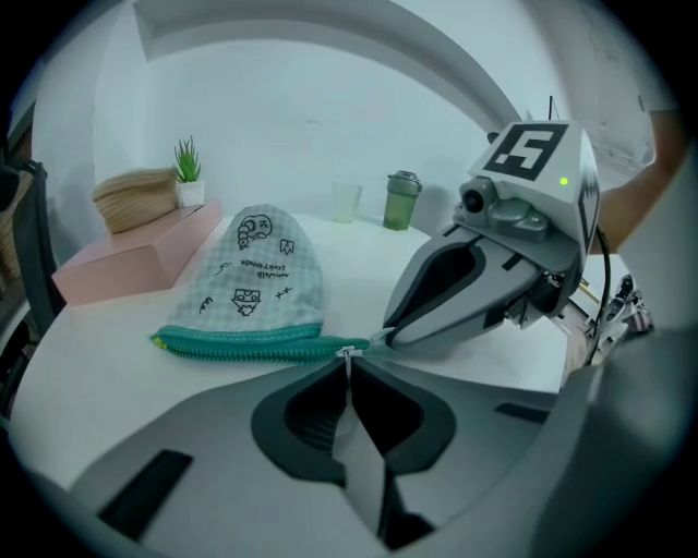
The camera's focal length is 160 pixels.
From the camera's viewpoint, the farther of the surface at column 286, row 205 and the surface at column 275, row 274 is the surface at column 286, row 205.
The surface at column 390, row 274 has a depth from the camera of 232 millimetres.
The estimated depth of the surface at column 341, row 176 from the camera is 506 millimetres.
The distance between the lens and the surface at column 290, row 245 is 180 millimetres.
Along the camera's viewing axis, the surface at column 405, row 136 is 482 millimetres out.
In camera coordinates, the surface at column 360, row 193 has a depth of 379 millimetres.
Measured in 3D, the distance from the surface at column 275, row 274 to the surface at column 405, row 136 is 673 millimetres.
